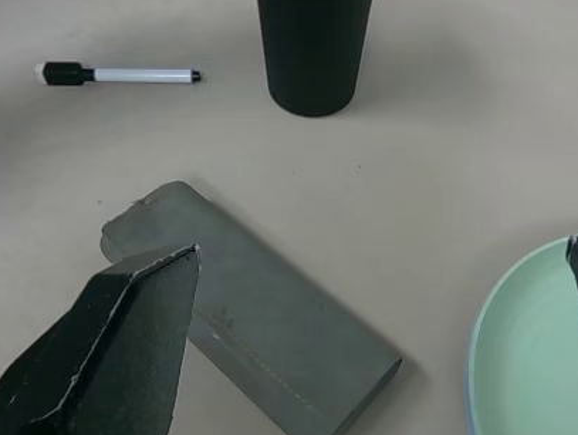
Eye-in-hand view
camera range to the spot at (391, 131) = 35.2 cm
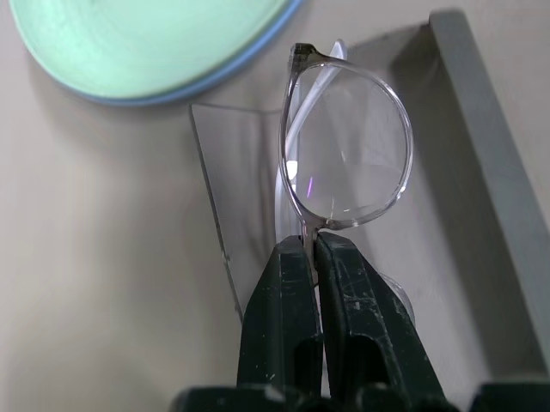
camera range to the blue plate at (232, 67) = 16.9 cm
